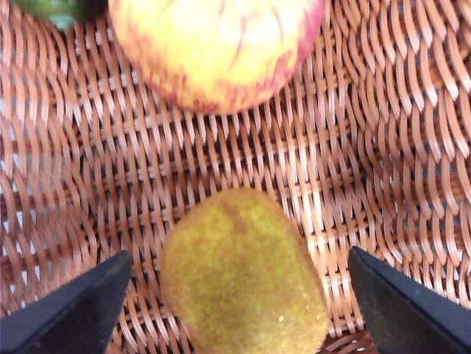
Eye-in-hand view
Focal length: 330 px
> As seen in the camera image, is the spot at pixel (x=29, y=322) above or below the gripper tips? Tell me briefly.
In the camera image, the spot at pixel (x=29, y=322) is below the gripper tips.
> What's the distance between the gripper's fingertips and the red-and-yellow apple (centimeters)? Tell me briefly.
I'd put it at 7.3 cm.
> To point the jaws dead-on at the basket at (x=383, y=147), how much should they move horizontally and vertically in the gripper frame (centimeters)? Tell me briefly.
You'd move 6.1 cm right and 3.2 cm up.
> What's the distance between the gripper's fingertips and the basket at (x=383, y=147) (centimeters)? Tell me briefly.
I'd put it at 7.8 cm.
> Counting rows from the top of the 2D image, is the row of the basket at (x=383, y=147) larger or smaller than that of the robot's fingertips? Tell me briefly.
The row number is smaller for the basket at (x=383, y=147).
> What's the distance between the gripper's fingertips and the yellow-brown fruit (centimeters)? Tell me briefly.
I'd put it at 1.4 cm.
